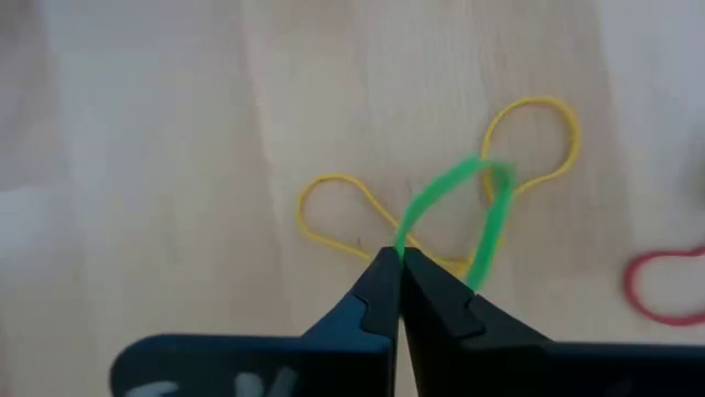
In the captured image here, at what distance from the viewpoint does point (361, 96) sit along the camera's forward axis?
0.472ft

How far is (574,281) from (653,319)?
3.2cm

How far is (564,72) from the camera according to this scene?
135 mm

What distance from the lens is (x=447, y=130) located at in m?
0.14

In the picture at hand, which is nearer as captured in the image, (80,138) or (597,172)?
(597,172)

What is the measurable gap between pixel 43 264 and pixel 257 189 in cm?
10.6

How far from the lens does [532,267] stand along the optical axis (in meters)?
0.14

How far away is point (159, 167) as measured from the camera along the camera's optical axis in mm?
153

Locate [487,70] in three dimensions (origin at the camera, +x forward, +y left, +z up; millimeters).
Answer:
(138, -51, 51)

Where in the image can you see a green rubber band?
[452,210]

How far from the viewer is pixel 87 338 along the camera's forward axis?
15.8 cm

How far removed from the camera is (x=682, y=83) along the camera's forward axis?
13.1cm

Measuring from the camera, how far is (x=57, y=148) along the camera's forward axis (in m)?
0.16

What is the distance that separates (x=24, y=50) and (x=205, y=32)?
8.6 cm

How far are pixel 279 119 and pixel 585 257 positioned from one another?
13.2 centimetres

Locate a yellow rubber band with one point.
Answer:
(332,215)

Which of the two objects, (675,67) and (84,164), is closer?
(675,67)

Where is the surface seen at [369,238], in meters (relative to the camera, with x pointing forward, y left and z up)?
(0.144, -0.006, -0.015)

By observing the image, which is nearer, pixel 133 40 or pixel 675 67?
pixel 675 67
